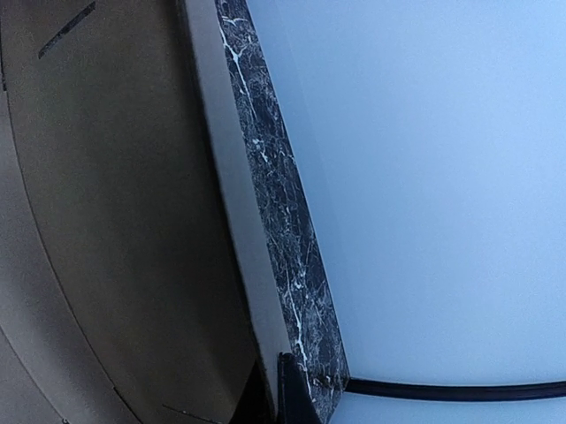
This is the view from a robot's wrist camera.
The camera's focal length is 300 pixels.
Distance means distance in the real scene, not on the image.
The distance separating the point at 339,85 and the point at 23,133 is roughly 45 centimeters.
The extra depth of the point at 267,23 over the point at 66,335 is 29 centimeters.
The camera sees the point at 339,85 at a depth of 47 centimeters.
From the point at 267,23 to the point at 31,197 it is 48 centimeters.
Looking through the camera, the point at 30,172 is about 16 centimeters away.
The point at 30,172 lies at a distance from the point at 376,119 of about 47 centimeters.
Along the camera's viewing axis, the point at 376,119 is 46 centimeters out.
